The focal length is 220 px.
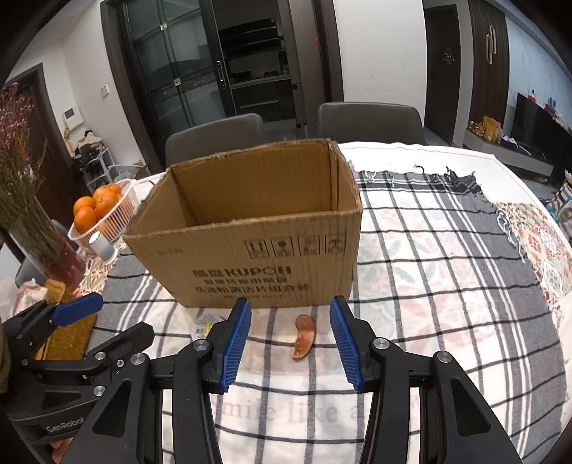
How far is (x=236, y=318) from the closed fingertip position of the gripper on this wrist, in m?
0.040

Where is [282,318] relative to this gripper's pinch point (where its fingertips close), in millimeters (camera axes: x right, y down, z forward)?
(-9, 54, 134)

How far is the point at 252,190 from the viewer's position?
306 millimetres

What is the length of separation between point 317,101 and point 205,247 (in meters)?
1.588

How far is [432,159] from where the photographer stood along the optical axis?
0.492 meters

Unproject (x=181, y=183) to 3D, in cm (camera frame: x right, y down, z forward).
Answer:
(-16.2, -9.3, 29.2)

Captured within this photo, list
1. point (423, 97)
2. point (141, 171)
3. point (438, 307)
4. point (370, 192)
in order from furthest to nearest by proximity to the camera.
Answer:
1. point (141, 171)
2. point (423, 97)
3. point (370, 192)
4. point (438, 307)

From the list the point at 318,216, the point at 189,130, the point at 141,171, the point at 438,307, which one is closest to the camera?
the point at 318,216

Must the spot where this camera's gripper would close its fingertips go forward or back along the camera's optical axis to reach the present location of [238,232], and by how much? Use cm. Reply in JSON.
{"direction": "forward", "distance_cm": 3.8}

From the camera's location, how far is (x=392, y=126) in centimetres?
58.4

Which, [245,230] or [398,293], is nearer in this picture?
[245,230]

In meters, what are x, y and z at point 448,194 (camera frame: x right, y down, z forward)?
(0.347, -0.113, 0.381)

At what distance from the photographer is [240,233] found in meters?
0.168

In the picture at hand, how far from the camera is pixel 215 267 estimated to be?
0.671 ft

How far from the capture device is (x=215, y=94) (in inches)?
47.24

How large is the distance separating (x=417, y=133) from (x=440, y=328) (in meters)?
0.652

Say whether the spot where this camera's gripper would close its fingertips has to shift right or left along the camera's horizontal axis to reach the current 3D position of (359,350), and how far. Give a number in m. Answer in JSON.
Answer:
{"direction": "right", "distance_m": 0.026}

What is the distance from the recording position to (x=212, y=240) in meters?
0.175

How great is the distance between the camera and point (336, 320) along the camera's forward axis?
0.105m

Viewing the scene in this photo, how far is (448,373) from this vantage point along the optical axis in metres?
0.054

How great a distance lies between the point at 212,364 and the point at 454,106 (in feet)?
10.794

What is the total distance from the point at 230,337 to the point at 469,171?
691 millimetres

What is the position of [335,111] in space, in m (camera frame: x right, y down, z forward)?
(0.144, -0.421, 0.590)

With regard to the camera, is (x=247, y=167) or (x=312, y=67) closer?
(x=247, y=167)

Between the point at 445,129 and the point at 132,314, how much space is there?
351.1 centimetres

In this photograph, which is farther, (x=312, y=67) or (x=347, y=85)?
(x=312, y=67)

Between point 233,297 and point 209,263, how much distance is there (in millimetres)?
72
